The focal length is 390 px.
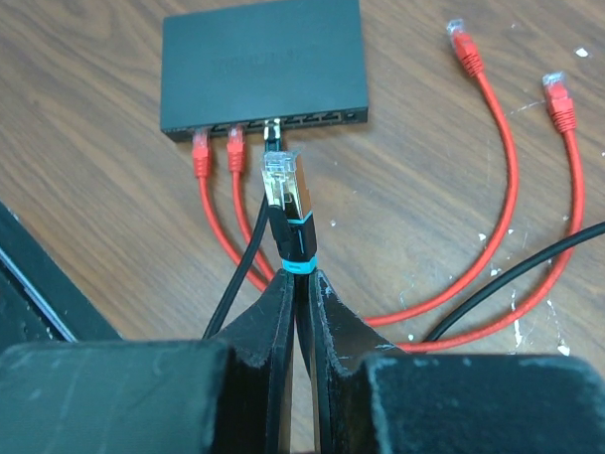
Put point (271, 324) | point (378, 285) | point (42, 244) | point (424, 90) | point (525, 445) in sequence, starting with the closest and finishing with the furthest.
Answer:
1. point (525, 445)
2. point (271, 324)
3. point (378, 285)
4. point (424, 90)
5. point (42, 244)

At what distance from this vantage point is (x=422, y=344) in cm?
25.6

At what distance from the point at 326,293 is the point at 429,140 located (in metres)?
0.213

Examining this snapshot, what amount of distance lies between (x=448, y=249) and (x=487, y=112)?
108mm

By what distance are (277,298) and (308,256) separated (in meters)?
0.027

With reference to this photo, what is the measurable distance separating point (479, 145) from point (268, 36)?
17.9 centimetres

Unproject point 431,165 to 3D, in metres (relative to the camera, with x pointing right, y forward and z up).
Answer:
(0.095, 0.288, 0.045)

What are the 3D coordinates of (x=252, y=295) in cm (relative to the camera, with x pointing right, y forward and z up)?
(-3.7, 28.9, -5.1)

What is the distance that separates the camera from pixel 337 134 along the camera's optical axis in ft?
0.995

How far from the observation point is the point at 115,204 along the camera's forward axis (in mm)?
320

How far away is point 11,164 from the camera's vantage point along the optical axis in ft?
1.123

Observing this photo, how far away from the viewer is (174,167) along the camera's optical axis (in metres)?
0.318

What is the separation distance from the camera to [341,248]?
0.939 ft

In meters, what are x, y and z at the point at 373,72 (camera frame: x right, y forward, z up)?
(0.056, 0.308, 0.122)

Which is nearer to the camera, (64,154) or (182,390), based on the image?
(182,390)

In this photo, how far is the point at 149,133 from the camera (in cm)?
32.7

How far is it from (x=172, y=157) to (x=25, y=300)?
0.167 m

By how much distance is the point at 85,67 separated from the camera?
1.147 feet

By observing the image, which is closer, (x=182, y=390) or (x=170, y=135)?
(x=182, y=390)

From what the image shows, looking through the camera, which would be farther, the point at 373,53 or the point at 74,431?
the point at 373,53

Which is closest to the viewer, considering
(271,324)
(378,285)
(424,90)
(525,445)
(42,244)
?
(525,445)

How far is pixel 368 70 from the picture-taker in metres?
0.310
